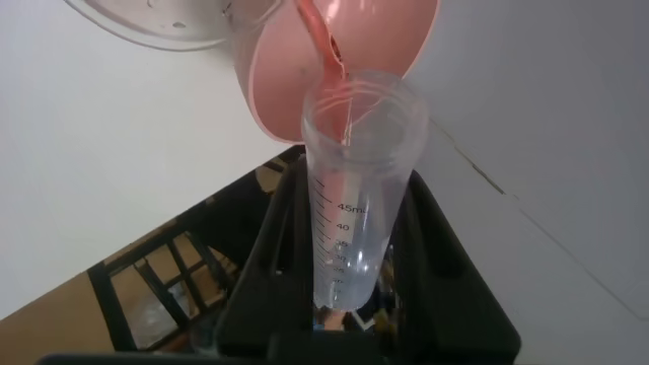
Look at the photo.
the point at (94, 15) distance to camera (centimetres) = 17.5
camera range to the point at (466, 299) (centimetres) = 7.3
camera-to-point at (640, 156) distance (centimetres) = 22.8
